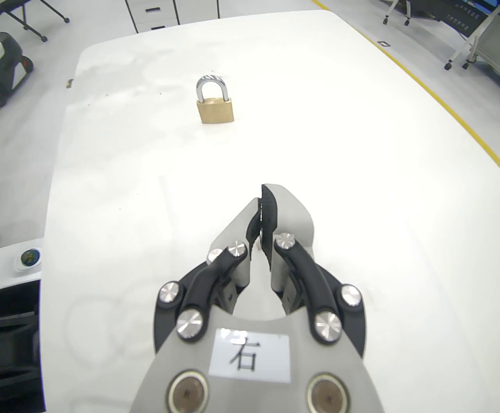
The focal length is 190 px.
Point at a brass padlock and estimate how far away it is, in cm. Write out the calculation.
Location: (214, 109)
Endpoints: (210, 75), (216, 123)
Apparent size = √((216 - 210)² + (123 - 75)²) = 48 px
True size ≈ 5.7 cm
Distance = focal length · true size / apparent size = 190 · 5.7 / 48 = 22.6 cm
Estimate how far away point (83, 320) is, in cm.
15.0
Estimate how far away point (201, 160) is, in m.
0.227
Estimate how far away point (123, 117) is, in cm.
26.7
